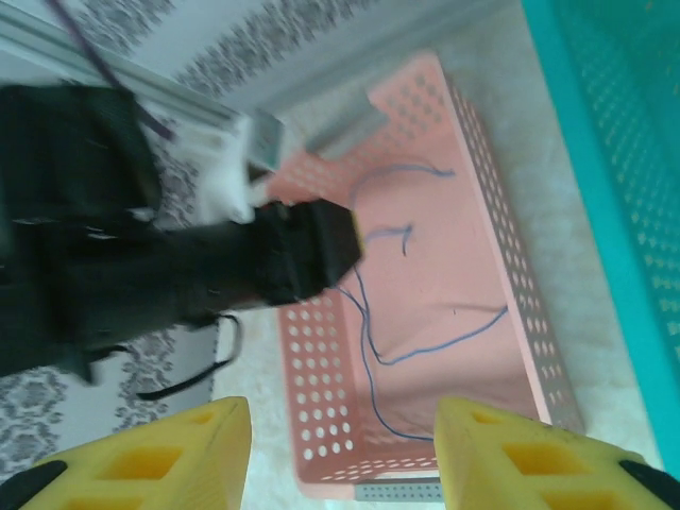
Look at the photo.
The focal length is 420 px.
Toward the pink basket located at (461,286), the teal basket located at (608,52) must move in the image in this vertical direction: down.
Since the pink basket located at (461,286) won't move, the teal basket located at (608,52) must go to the left in the image to meet it.
